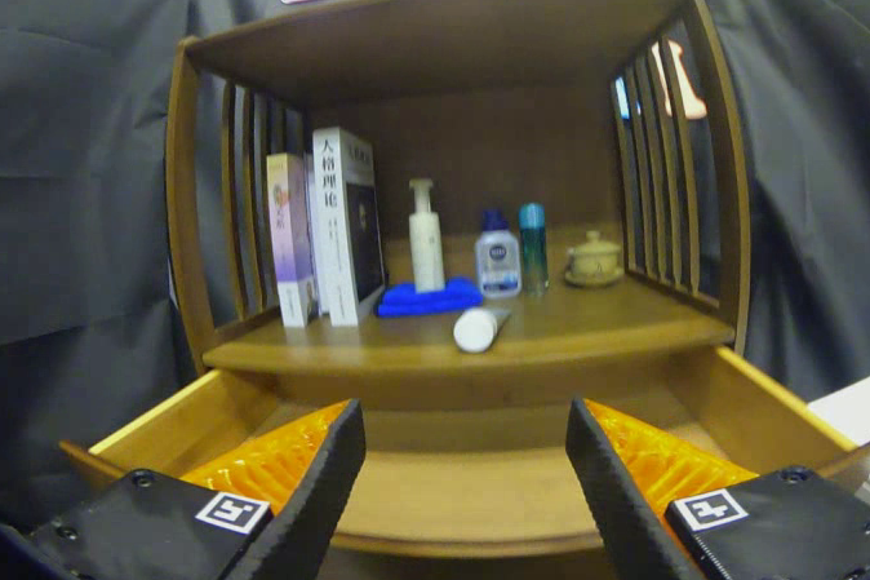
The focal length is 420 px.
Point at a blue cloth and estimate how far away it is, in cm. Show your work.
Position in the image: (458, 297)
Edges: (380, 302), (479, 292)
Apparent size = sqrt((479 - 380)^2 + (302 - 292)^2) = 100 px
Actual size ≈ 12.9 cm
Depth = focal length * actual size / apparent size = 420 * 12.9 / 100 = 54.2 cm
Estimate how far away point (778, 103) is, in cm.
92.6
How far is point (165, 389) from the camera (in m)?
0.690
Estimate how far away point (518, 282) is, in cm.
58.9
